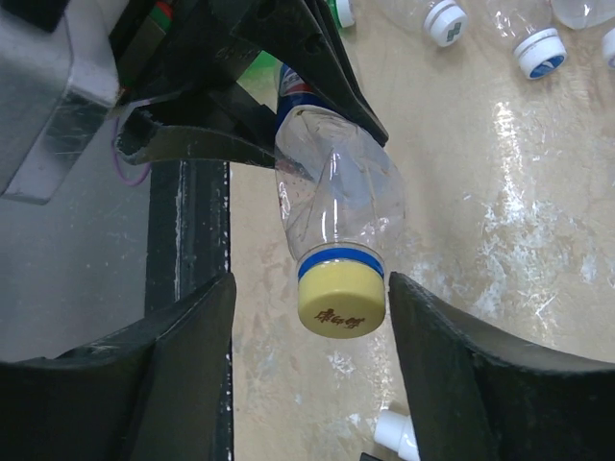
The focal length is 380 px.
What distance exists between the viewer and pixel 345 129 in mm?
154

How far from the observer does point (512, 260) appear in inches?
11.41

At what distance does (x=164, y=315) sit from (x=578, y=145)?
1.044 ft

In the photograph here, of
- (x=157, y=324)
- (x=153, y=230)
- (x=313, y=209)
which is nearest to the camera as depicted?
(x=157, y=324)

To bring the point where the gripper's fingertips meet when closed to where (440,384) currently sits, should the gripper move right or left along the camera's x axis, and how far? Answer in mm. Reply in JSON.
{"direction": "right", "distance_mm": 32}

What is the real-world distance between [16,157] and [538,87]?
35.1 centimetres

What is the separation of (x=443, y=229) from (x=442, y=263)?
0.029 m

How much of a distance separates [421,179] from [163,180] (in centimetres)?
29.8

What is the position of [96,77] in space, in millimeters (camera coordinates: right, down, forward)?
(-43, -31, 74)

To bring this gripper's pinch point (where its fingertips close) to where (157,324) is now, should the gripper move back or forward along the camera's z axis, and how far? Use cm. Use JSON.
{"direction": "back", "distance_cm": 5.6}

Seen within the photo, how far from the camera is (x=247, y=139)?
6.69 inches

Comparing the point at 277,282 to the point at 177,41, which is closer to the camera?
the point at 177,41

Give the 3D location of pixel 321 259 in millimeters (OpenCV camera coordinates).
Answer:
(2, 8, 126)

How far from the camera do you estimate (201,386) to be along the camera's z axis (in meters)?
0.105

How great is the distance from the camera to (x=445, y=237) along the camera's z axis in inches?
12.34

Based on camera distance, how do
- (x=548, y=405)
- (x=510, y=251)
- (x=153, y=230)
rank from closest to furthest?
(x=548, y=405), (x=510, y=251), (x=153, y=230)

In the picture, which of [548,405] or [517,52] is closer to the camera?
[548,405]

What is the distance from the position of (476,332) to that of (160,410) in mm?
71

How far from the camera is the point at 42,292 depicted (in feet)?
1.652

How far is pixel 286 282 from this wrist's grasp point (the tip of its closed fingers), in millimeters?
219

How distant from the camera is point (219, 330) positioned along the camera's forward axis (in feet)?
0.403

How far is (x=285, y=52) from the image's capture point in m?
0.138

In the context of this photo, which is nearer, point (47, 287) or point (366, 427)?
point (366, 427)

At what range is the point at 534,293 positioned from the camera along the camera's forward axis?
0.918 feet

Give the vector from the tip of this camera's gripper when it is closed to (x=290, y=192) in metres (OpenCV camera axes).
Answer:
(-0.009, -0.037, 0.013)

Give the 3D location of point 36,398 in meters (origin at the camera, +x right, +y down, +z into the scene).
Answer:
(-0.035, 0.021, 0.047)

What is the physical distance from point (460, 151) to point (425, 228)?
7.3 cm
